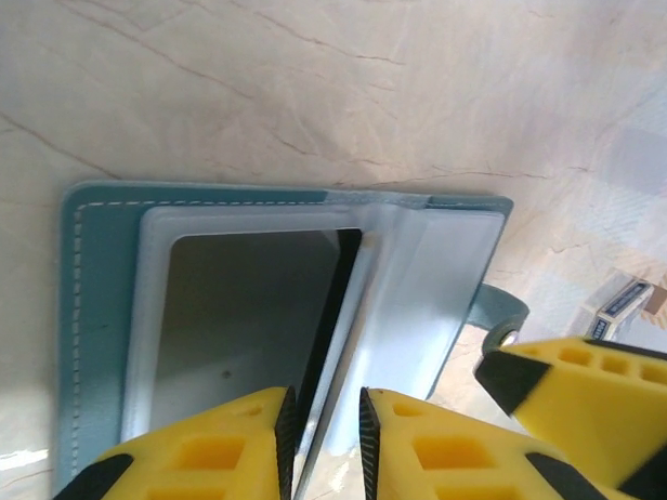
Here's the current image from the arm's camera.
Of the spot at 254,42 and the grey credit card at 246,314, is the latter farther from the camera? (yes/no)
Yes
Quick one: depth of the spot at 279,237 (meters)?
0.103 m
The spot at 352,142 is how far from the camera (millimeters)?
111 mm
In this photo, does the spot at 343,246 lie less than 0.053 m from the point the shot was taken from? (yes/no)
No
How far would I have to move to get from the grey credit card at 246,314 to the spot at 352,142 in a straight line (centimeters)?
5.2 cm
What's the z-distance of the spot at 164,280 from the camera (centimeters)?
8.8 cm
